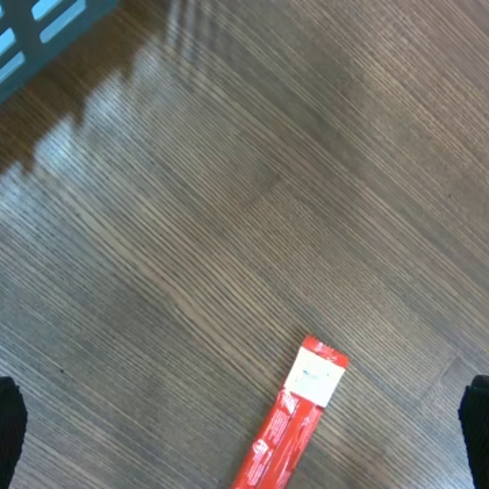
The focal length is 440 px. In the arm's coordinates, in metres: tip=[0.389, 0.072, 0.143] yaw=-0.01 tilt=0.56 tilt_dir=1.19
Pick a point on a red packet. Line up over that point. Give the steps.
Red packet: at (318, 368)
Spot straight below the gripper: (181, 322)
Offset right in the picture ~ 0.080 m
Offset up in the picture ~ -0.028 m
Picture right, in the arm's axes = (cos(yaw), sin(yaw)) = (cos(-0.01), sin(-0.01)) = (1.000, -0.010)
Picture up, in the arm's axes = (-sin(yaw), cos(yaw)) = (0.010, 1.000)
Move = offset right * picture right + offset up * picture up = 0.080 * (1.000, -0.010) + (-0.028) * (0.010, 1.000) = (0.080, -0.029) m
New position = tip + move = (0.389, 0.072) + (0.080, -0.029) = (0.469, 0.043) m
Length of the move = sqrt(0.080**2 + (-0.029)**2) = 0.085 m
Lined up to begin with (within 0.02 m)? 0.085 >= 0.02, so no
